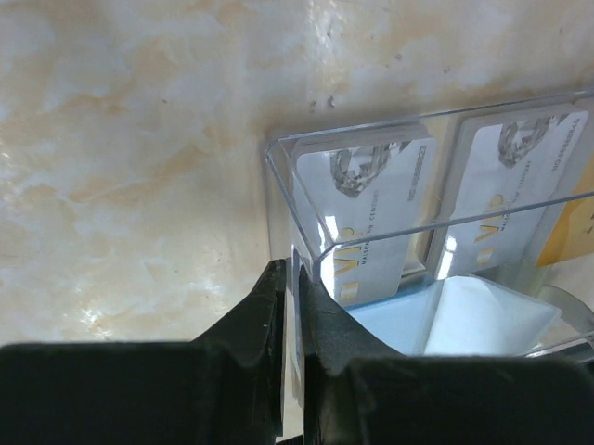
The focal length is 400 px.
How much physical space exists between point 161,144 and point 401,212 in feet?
0.33

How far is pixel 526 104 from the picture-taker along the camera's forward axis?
6.76 inches

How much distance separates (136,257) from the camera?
0.529ft

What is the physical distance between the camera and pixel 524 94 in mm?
168

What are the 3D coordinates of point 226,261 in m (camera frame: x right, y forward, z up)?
(-0.031, 0.177, -0.017)

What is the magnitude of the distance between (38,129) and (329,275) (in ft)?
0.40

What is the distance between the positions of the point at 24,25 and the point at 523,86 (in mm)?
177

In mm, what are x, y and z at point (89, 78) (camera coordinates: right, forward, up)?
(-61, 116, 43)

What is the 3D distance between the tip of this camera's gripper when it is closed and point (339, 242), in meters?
0.03

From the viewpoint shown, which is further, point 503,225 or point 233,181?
point 503,225

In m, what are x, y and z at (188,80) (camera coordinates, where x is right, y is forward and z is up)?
(-0.034, 0.125, 0.045)

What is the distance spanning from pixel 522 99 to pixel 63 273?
0.659 feet

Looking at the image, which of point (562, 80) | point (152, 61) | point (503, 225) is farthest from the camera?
point (503, 225)

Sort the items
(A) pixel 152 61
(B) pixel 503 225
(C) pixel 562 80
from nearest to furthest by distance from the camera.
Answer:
(A) pixel 152 61 → (C) pixel 562 80 → (B) pixel 503 225

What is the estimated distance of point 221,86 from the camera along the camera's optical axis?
12.9 cm

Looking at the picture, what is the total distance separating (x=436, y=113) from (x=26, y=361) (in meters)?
0.16

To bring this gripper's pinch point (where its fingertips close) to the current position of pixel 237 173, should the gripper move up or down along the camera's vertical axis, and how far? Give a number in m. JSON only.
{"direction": "up", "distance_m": 0.038}

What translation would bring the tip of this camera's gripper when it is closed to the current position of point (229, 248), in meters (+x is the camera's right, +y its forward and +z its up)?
(-0.027, 0.024, 0.008)

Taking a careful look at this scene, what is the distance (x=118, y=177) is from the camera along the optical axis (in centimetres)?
13.8

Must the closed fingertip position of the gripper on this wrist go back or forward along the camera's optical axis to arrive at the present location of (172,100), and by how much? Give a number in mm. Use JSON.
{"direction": "back", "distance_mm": 22}

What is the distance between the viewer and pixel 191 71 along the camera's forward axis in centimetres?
12.4

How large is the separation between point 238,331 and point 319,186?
0.08m

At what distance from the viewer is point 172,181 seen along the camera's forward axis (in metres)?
0.14

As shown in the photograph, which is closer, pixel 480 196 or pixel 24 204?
pixel 24 204

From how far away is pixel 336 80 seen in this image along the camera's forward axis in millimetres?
140

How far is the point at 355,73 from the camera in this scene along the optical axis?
140 millimetres

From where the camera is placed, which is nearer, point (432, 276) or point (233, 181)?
point (233, 181)
